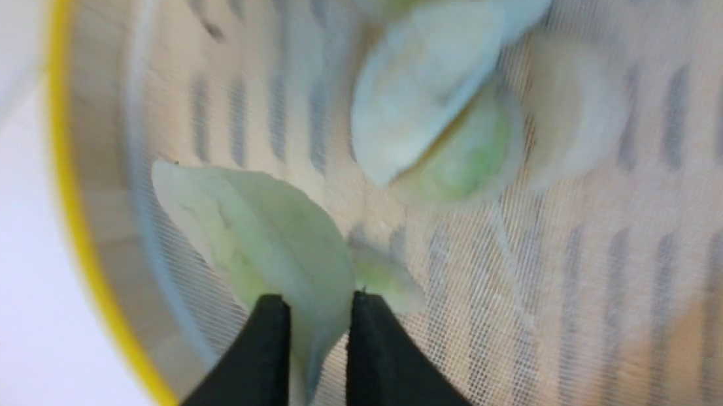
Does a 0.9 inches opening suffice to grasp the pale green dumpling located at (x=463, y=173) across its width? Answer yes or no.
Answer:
no
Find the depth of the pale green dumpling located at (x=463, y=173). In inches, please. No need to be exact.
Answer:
7
